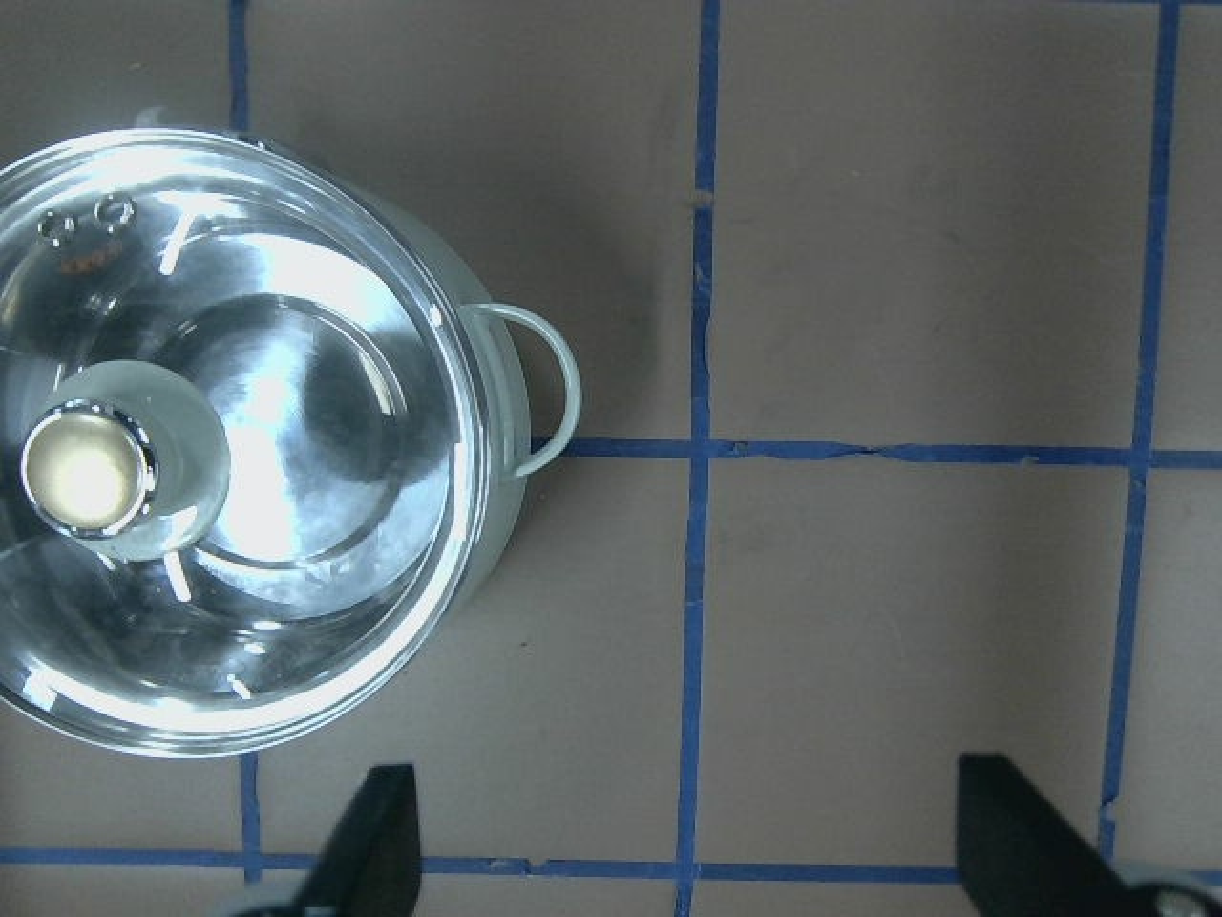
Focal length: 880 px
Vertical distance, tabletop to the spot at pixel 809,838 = 0in.
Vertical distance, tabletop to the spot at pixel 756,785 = 0in.
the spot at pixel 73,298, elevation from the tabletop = 3in.
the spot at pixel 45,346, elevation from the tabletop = 3in.
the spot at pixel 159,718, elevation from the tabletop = 5in.
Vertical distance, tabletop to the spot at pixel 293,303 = 2in.
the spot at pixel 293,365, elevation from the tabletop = 2in.
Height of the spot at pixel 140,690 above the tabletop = 5in.
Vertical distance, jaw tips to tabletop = 12in.
